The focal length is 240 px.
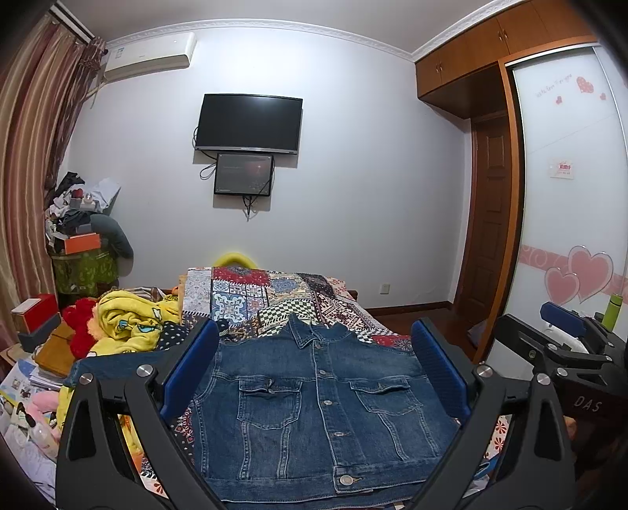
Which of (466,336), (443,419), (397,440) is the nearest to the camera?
(397,440)

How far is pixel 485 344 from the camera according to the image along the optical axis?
1120mm

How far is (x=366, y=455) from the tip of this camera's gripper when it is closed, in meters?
0.265

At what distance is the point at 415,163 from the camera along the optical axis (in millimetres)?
1864

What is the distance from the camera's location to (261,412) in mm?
352

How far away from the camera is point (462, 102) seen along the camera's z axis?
5.022ft

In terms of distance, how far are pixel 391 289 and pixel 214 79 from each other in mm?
2302

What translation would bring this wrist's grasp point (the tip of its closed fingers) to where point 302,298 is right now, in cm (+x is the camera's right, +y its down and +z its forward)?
(-4.5, 13.2, 73.5)

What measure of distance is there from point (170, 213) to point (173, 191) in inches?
6.31

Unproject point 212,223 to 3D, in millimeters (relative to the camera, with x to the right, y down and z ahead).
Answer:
(-725, -210, 1605)

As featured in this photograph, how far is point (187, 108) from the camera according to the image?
135.2 cm

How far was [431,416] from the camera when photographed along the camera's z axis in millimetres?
311

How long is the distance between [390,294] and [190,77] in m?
2.506

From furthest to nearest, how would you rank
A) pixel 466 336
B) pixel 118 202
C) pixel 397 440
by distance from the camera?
pixel 466 336, pixel 118 202, pixel 397 440

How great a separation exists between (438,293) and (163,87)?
314.1 cm

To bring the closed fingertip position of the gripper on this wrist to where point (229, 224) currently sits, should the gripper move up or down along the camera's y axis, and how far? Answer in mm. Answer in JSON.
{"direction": "up", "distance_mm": 237}

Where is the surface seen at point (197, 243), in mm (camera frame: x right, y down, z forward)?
(-850, -66, 1607)

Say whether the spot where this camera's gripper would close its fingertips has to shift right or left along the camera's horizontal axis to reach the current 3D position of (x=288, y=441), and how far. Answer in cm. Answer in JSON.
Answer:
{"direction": "left", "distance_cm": 3.7}

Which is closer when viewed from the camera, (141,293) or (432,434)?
(432,434)

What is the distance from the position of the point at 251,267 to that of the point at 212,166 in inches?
30.84

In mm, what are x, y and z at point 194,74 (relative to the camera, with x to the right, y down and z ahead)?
(-912, -1358, 1289)

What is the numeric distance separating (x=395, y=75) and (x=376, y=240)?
1536mm

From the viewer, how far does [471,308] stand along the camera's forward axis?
192.3 cm

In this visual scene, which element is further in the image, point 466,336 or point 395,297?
point 395,297

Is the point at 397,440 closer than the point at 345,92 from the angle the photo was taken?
Yes

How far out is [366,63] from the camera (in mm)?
1566

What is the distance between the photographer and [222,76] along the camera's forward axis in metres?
1.350
